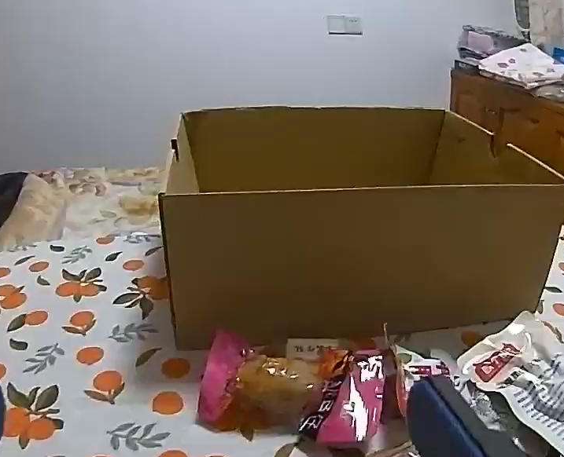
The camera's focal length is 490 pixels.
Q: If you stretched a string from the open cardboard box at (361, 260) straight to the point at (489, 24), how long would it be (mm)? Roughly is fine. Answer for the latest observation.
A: 2456 mm
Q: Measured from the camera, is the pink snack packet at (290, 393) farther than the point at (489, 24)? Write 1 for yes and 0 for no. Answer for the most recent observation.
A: 0
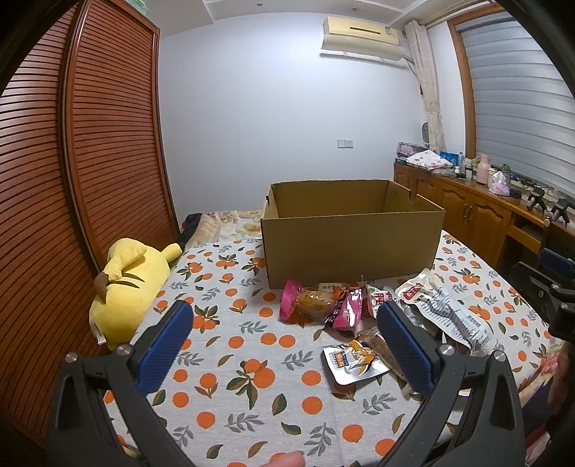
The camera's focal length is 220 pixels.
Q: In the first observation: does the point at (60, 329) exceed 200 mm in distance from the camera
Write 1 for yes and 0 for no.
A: 1
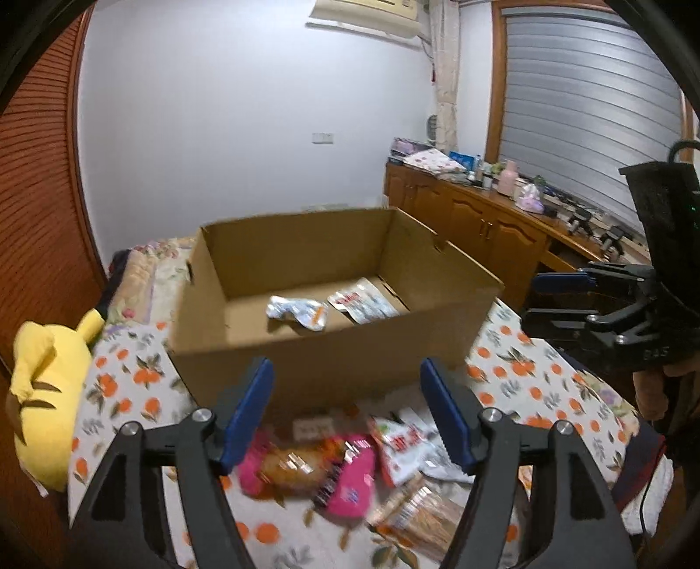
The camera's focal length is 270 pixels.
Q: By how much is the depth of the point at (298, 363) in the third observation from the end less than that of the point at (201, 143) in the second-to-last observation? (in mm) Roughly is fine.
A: 1654 mm
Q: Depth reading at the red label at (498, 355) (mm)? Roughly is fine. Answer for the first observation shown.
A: 290 mm
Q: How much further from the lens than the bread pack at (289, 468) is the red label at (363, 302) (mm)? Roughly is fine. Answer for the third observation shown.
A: 222 mm
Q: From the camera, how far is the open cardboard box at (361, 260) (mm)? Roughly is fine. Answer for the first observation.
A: 321 mm
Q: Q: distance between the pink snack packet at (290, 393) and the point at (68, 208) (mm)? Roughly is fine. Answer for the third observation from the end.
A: 1074 mm
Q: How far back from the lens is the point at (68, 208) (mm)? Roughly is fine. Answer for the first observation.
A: 1174 mm
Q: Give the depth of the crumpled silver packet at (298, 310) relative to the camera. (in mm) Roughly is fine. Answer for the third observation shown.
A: 358 mm
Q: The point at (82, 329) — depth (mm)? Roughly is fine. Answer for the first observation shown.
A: 354 mm
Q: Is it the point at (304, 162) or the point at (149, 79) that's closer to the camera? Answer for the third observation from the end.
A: The point at (304, 162)
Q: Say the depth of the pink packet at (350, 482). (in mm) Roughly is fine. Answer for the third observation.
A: 171 mm
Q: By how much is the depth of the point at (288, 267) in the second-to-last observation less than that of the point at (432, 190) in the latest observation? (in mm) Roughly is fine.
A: 1411 mm
